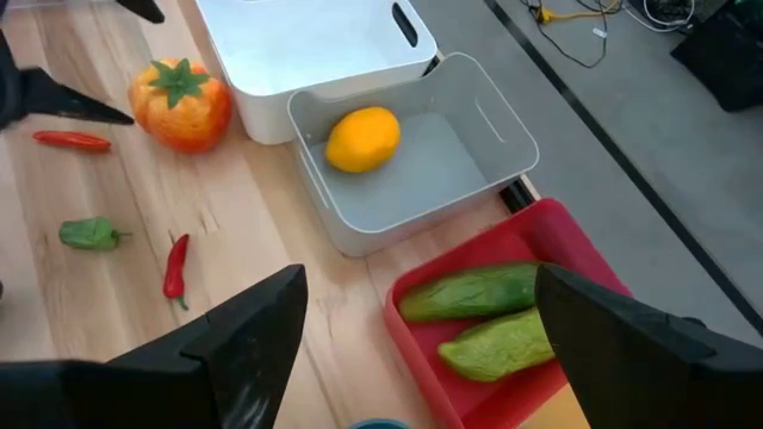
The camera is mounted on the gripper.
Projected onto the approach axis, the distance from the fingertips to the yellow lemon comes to 25.5 cm.
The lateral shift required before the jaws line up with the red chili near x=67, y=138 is 28.2 cm left.
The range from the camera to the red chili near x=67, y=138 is 32.7 cm.
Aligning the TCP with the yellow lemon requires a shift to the left.
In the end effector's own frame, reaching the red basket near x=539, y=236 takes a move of 13.6 cm right, 9.2 cm down and 24.6 cm forward.
